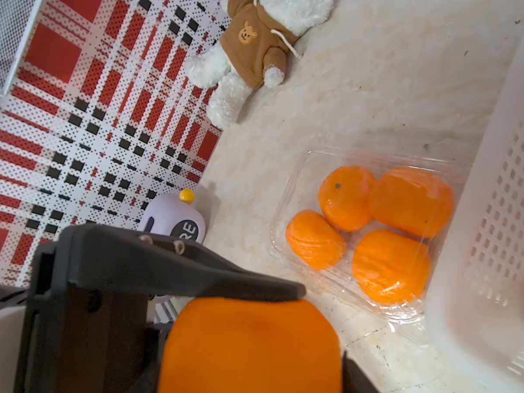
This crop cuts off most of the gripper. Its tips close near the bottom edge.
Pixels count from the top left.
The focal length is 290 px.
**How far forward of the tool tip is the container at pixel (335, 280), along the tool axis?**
approx. 24.5 centimeters

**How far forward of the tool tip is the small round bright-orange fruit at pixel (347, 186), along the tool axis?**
approx. 26.2 centimeters

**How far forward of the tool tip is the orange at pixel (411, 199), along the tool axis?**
approx. 19.7 centimeters

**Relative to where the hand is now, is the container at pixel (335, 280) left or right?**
right

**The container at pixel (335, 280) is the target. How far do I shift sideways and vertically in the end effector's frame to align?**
right: 11.7 centimeters; down: 15.3 centimeters

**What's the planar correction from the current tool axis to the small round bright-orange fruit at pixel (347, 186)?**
right: 12.0 centimeters; down: 3.7 centimeters

